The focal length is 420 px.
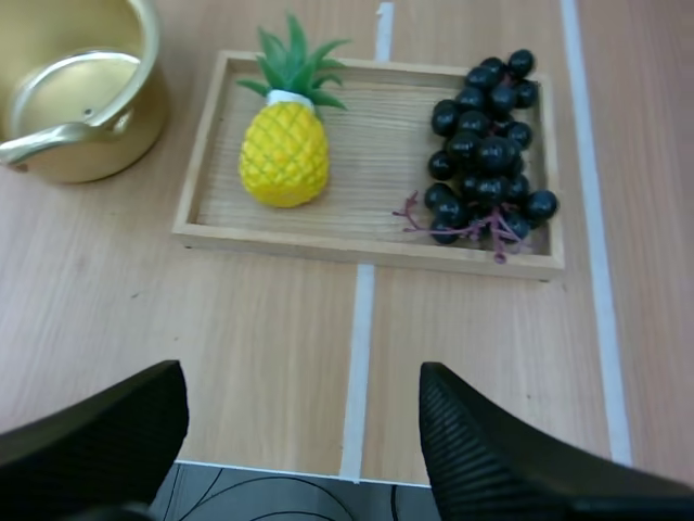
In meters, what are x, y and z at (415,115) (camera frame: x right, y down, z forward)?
(0.052, -0.118, 0.331)

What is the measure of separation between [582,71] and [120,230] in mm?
397

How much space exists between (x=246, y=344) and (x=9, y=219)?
211 mm

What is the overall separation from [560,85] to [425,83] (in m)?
0.116

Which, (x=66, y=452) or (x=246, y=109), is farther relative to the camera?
(x=246, y=109)

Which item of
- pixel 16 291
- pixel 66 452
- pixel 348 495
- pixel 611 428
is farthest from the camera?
pixel 348 495

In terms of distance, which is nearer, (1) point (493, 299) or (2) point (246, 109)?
(1) point (493, 299)

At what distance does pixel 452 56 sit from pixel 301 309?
25.3 cm

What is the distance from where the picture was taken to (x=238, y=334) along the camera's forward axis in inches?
11.28

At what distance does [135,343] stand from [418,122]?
26.4 centimetres

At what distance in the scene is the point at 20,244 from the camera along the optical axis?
0.309 metres

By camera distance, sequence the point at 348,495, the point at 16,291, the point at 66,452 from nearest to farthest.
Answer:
the point at 66,452, the point at 16,291, the point at 348,495

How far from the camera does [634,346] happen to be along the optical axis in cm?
28.1

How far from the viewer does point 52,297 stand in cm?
29.6

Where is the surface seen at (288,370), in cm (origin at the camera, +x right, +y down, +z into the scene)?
(-4.0, 7.0, 27.8)

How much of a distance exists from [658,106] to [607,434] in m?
0.266

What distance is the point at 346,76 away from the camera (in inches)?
13.31

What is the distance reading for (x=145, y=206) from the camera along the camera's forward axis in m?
0.319

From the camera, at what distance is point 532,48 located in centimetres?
36.2

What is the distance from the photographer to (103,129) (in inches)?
10.28

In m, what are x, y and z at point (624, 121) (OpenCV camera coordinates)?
(0.223, -0.117, 0.338)

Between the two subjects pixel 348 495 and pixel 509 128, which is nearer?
pixel 509 128

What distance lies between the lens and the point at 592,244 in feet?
0.998
